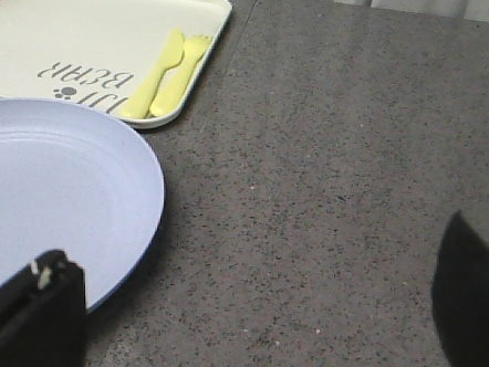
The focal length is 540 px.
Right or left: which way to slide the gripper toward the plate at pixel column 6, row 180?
left
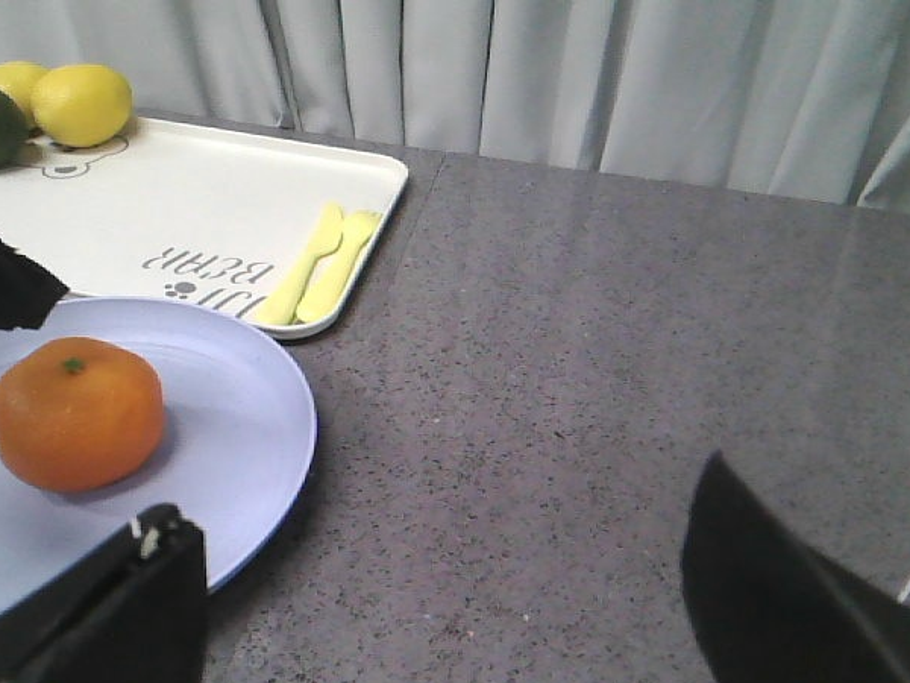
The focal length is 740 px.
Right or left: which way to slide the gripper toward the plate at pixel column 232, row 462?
left
